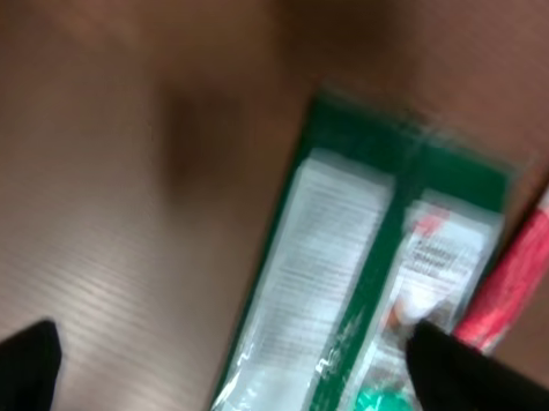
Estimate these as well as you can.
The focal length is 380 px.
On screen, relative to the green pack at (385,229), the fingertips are lower.
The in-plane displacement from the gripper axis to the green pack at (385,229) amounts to 9 centimeters to the right and 3 centimeters down.
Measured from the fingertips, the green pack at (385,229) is 15 centimeters away.
